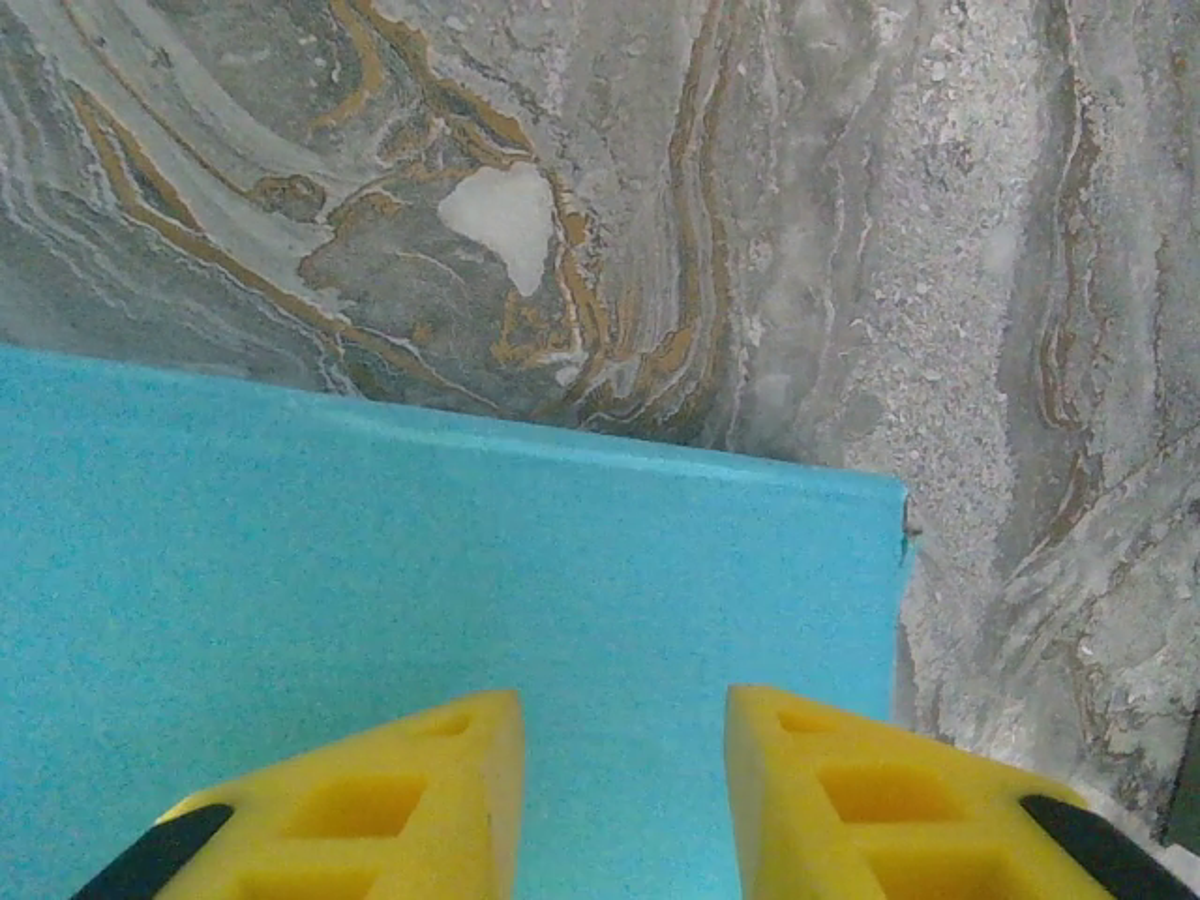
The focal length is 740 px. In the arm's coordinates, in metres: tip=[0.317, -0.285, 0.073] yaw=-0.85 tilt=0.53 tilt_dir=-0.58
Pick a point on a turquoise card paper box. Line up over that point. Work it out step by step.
Turquoise card paper box: pixel (252, 572)
Spot straight below the gripper: (549, 645)
Gap right in the image ≈ -0.039 m
Gap up in the image ≈ 0.018 m
Image right, in the arm's axes = (cos(yaw), sin(yaw)) = (cos(-0.85), sin(-0.85)) = (0.660, -0.751)
Image up, in the arm's axes = (-sin(yaw), cos(yaw)) = (0.751, 0.660)
Move = gap right × image right + gap up × image up = -0.039 × (0.660, -0.751) + 0.018 × (0.751, 0.660) = (-0.012, 0.041) m
New position = tip + move = (0.317, -0.285) + (-0.012, 0.041) = (0.305, -0.244) m
Length of the move = √((-0.012)² + 0.041²) = 0.043 m
Lined up before the move (within 0.02 m)? 0.043 ≥ 0.02, so no
